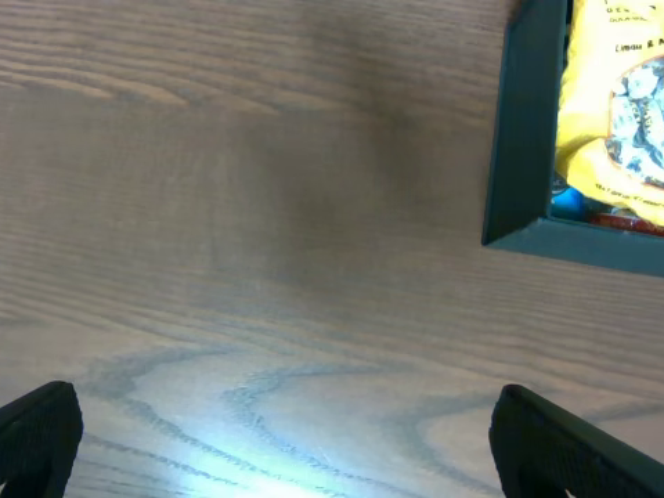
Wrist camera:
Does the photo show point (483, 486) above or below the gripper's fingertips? below
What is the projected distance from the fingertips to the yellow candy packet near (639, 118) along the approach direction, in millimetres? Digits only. 198
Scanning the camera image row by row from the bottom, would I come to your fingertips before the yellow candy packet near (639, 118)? yes
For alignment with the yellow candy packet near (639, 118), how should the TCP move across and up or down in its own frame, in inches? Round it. 8 to the right; 1 up
